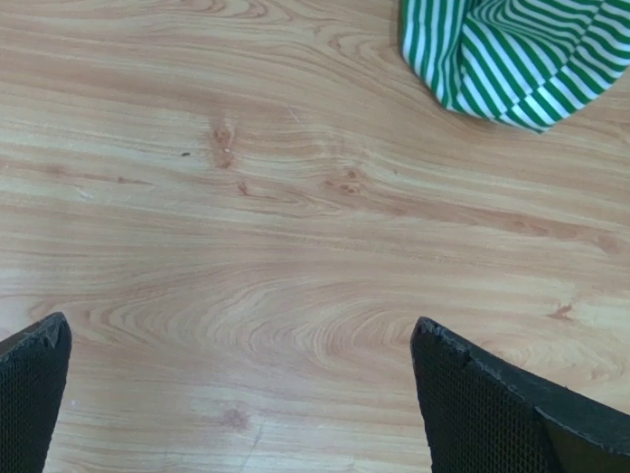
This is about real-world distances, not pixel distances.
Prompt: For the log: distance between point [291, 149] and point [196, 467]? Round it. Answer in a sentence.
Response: My estimate is 21 centimetres.

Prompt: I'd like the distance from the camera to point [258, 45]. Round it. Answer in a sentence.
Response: Its depth is about 39 centimetres.

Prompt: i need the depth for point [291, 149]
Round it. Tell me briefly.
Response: 39 centimetres from the camera.

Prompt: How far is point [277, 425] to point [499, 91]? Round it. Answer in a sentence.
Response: That's roughly 27 centimetres.

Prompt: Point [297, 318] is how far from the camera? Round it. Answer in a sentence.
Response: That's 37 centimetres.

